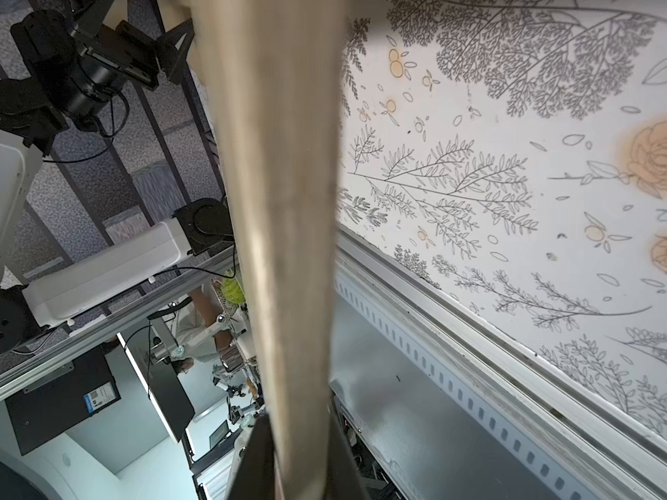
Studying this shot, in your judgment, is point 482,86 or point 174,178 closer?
point 482,86

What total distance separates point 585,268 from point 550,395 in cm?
10.8

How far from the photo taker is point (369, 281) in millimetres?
395

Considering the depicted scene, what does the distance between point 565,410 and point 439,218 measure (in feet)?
0.469

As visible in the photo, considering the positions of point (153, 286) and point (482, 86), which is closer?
point (482, 86)

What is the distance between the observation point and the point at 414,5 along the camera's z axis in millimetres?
193

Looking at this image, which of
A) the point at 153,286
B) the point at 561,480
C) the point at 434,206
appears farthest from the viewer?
the point at 153,286

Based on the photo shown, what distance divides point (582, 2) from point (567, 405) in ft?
0.715

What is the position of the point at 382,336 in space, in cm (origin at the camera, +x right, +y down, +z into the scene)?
(5.8, 9.8, 43.3)

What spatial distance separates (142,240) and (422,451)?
0.468 meters

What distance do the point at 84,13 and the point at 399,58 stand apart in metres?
0.341

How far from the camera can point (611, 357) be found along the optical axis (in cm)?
20.2

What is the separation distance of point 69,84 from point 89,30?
105 mm

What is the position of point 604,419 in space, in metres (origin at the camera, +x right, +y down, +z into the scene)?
(0.159, 0.094, 0.226)

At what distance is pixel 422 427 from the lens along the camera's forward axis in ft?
1.510

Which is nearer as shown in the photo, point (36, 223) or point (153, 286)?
point (36, 223)

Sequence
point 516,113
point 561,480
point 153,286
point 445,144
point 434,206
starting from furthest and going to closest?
point 153,286, point 561,480, point 434,206, point 445,144, point 516,113

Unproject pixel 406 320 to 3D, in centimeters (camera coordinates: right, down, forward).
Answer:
(7.2, 6.7, 36.3)

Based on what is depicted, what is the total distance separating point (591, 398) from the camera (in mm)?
226

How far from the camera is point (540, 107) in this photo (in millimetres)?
169

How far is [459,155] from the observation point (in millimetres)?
217

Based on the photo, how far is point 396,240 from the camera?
12.29 inches

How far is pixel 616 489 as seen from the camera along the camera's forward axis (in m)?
0.243
